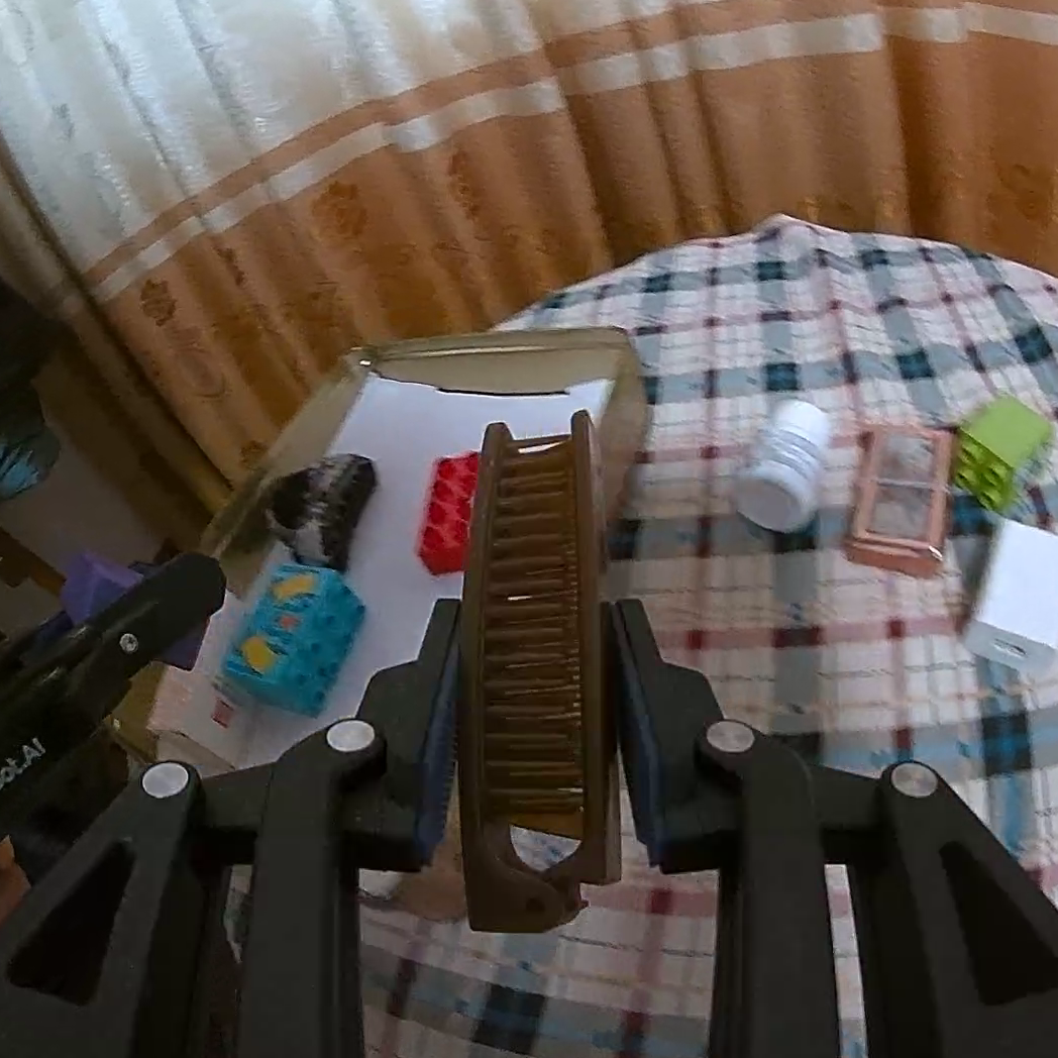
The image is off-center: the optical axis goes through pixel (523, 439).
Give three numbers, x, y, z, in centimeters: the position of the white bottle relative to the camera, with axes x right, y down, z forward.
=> [10.5, 0.3, 24.5]
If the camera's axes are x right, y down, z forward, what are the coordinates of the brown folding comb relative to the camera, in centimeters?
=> [0.0, 3.1, 10.1]
